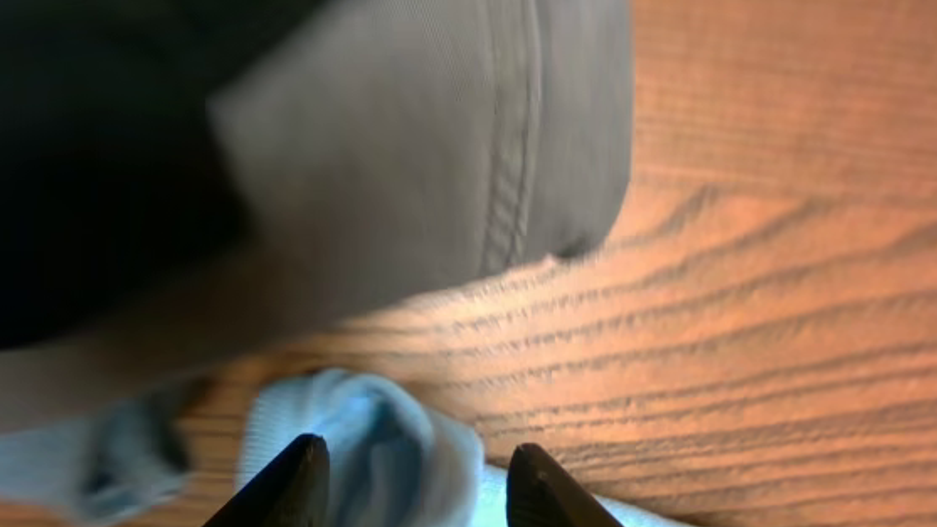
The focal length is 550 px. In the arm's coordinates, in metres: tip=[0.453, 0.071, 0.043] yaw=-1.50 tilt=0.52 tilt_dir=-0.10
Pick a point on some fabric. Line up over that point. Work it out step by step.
Fabric: pixel (423, 128)
Going straight down, the gripper lands at: (401, 408)
Error right in the image ≈ 0.000 m
Error up in the image ≈ 0.058 m
Image right, in the arm's axes = (cos(yaw), sin(yaw)) = (cos(-1.50), sin(-1.50)) = (0.071, -0.997)
Image up, in the arm's axes = (-sin(yaw), cos(yaw)) = (0.997, 0.071)
Move = error right × image right + error up × image up = 0.000 × (0.071, -0.997) + 0.058 × (0.997, 0.071) = (0.058, 0.004) m
New position = tip + move = (0.453, 0.071) + (0.058, 0.004) = (0.511, 0.075) m
Length of the move = √(0.058² + 0.004²) = 0.058 m
Lined up before moving (within 0.02 m)? 0.058 ≥ 0.02, so no
